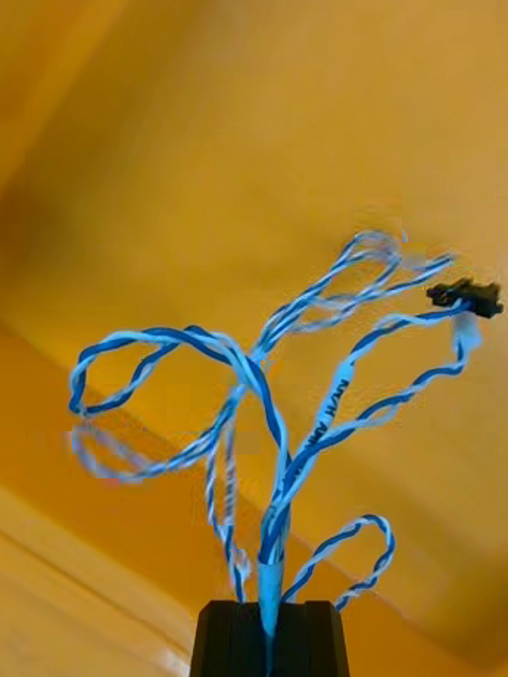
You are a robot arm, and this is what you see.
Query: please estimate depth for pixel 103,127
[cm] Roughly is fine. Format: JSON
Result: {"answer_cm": 20}
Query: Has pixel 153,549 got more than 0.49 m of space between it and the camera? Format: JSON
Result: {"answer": false}
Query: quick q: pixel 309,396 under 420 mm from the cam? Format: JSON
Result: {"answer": true}
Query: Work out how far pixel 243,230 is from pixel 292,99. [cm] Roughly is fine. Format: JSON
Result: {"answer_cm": 5}
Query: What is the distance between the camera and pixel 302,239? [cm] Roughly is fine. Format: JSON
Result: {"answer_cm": 21}
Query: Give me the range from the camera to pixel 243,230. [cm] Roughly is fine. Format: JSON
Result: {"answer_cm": 21}
